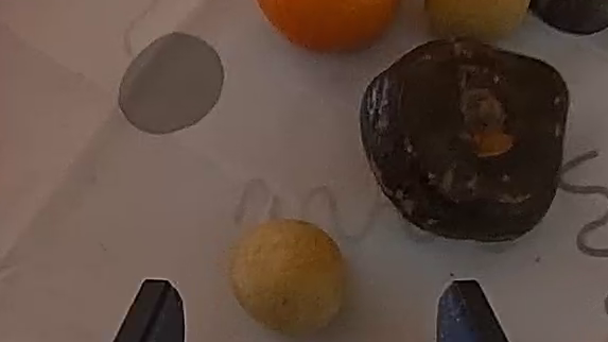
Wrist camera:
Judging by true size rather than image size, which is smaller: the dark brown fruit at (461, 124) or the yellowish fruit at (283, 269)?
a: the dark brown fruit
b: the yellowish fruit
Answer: b: the yellowish fruit
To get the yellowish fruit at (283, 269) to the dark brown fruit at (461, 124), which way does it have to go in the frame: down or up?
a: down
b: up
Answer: b: up
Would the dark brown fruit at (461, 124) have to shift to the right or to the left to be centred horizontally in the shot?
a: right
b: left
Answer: b: left
